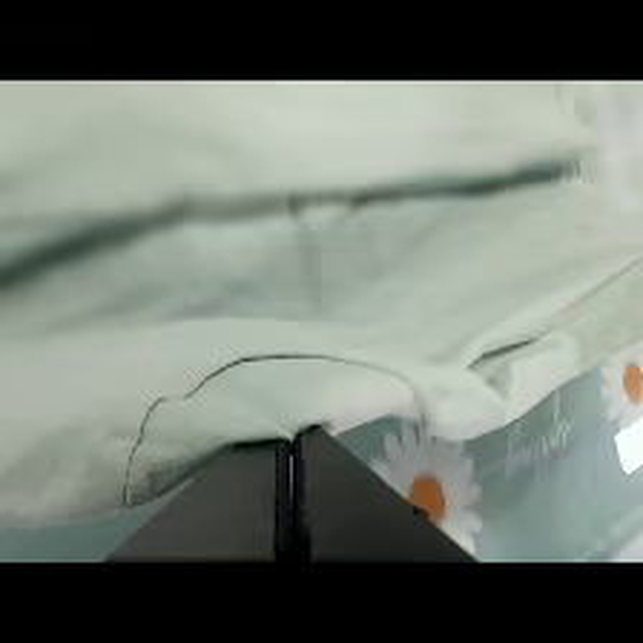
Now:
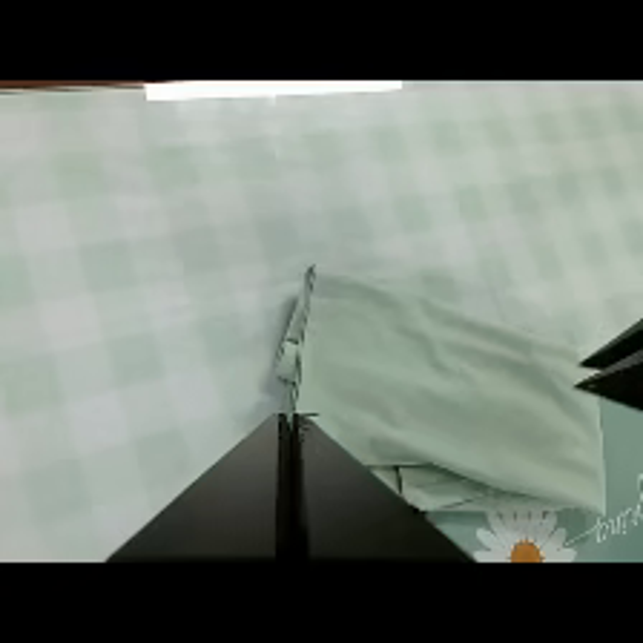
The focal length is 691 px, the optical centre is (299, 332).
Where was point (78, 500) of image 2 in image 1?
out of view
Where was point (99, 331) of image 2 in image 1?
out of view
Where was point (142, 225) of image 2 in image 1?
out of view
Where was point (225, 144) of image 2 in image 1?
out of view
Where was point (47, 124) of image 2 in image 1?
out of view
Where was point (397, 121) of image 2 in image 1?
out of view
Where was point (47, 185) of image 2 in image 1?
out of view
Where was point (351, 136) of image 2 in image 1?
out of view
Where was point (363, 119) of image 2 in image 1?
out of view
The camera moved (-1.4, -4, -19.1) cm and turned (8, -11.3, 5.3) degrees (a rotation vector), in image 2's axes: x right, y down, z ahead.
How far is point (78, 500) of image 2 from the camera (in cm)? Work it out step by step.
Match in image 1: out of view, so can't triangulate
Depth ≈ 48.3 cm
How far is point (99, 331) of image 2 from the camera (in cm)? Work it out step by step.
Match in image 1: out of view, so can't triangulate
Depth ≈ 52.0 cm
